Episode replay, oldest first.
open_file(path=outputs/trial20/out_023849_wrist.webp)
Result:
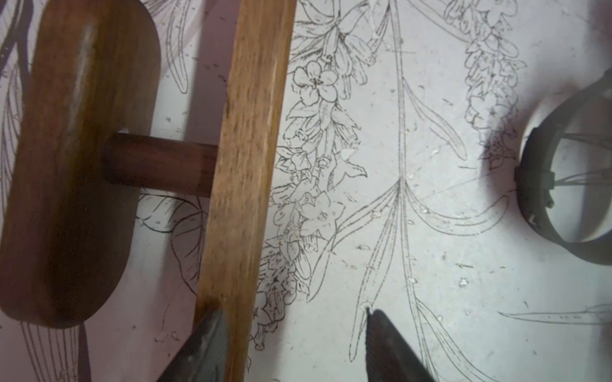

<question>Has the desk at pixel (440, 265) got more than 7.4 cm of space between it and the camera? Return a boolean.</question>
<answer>True</answer>
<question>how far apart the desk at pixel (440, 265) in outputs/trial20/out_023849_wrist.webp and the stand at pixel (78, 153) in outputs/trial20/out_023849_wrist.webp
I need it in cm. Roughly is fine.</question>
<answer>16 cm.</answer>
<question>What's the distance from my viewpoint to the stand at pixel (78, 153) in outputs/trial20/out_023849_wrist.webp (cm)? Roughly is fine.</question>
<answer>10 cm.</answer>
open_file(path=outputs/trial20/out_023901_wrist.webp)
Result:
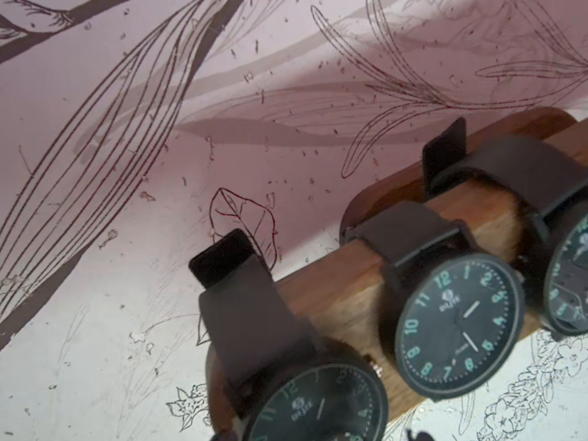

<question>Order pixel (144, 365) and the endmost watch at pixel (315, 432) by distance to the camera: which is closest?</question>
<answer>The endmost watch at pixel (315, 432).</answer>
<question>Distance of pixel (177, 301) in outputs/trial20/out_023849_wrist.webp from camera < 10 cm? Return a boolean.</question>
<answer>False</answer>
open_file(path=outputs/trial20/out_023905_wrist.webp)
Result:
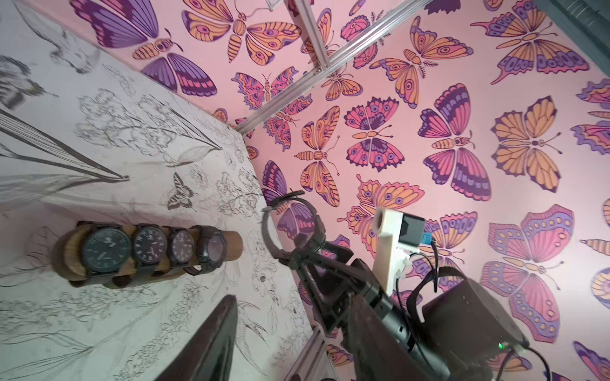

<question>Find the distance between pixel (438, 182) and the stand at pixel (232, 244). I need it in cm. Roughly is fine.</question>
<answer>59 cm.</answer>
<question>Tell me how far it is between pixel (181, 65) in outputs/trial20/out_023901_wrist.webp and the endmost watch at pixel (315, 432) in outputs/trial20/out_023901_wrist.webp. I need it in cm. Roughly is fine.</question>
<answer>15 cm.</answer>
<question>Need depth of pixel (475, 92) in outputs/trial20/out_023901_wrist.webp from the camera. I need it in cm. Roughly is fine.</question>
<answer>20 cm.</answer>
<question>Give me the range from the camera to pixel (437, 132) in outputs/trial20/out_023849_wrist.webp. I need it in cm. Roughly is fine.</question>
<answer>15 cm.</answer>
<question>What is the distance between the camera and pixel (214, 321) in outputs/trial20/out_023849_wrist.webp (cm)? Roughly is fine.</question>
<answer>9 cm.</answer>
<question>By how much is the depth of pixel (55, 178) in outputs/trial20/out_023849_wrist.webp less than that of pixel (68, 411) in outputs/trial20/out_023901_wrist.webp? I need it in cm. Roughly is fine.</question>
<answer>9 cm.</answer>
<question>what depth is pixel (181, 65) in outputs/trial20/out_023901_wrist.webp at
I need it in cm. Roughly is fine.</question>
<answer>18 cm.</answer>
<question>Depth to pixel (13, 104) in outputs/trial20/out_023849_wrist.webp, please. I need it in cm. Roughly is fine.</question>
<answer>15 cm.</answer>
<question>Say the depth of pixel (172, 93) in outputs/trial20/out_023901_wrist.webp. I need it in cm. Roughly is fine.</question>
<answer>18 cm.</answer>
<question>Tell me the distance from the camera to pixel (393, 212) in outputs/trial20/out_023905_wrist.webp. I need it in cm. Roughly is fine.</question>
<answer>24 cm.</answer>
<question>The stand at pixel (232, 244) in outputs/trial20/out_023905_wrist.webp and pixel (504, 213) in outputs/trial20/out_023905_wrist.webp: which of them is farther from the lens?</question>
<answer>Pixel (504, 213) in outputs/trial20/out_023905_wrist.webp.</answer>
